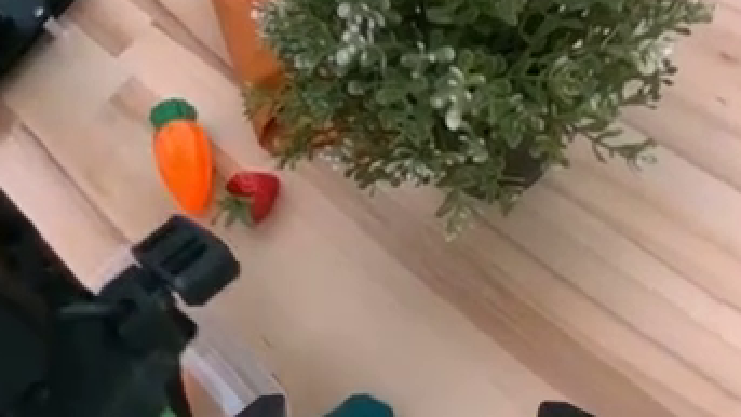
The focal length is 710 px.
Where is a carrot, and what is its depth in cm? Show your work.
Location: (180, 156)
Edges: (157, 163), (212, 152)
Apparent size = sqrt((212 - 157)^2 + (163 - 152)^2) = 56 px
Real size: about 3.8 cm
Depth = focal length * real size / apparent size = 710 * 3.8 / 56 = 48.2 cm
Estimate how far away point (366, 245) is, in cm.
43.9
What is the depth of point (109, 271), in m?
0.505
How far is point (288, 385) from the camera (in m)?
0.421
